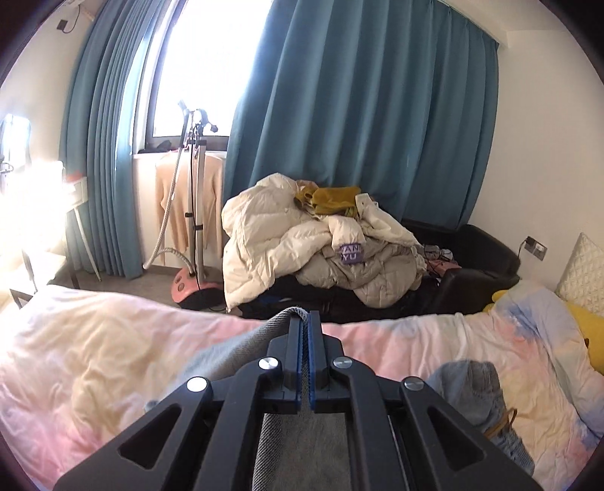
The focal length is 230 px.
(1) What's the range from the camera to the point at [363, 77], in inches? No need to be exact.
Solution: about 38 inches
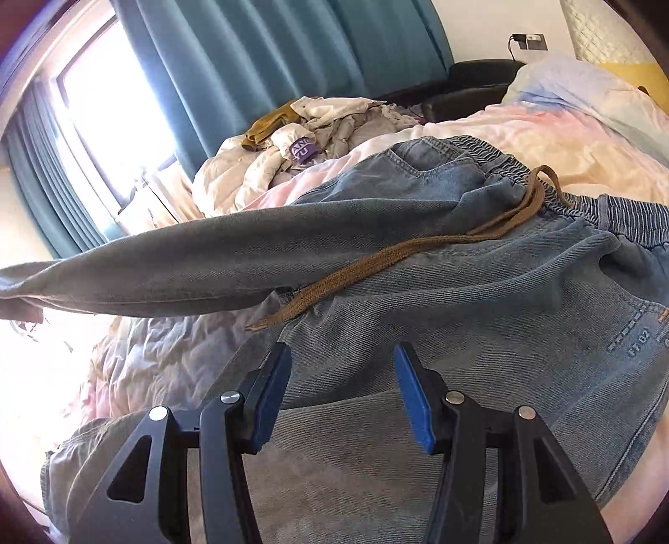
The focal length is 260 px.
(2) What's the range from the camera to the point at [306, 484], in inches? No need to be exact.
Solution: about 5 inches
